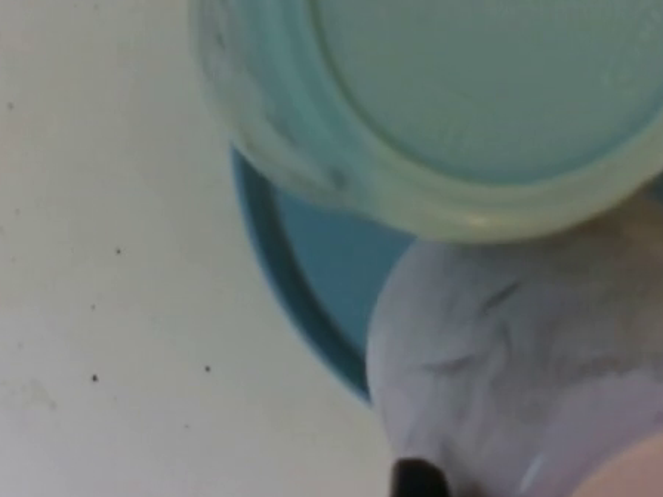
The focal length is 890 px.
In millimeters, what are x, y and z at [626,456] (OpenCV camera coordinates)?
(32, 23, 96)

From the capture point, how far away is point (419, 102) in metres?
0.103

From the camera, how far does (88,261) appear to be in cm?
24.9

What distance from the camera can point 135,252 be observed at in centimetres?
24.9

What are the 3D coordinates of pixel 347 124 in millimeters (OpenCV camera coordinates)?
(2, -14, 104)

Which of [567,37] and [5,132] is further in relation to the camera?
[5,132]

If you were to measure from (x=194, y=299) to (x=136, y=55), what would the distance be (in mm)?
69

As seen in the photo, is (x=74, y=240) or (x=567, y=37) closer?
(x=567, y=37)

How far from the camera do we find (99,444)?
0.834ft

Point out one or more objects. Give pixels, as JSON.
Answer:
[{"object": "cup", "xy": [598, 355]}]

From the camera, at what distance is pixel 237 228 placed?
9.84 inches

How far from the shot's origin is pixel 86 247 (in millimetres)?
248

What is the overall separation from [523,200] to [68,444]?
7.42 inches

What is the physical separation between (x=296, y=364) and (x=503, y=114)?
6.34 inches

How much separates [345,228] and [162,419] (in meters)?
0.077

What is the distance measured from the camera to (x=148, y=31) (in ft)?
0.799

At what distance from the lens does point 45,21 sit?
24.2 cm
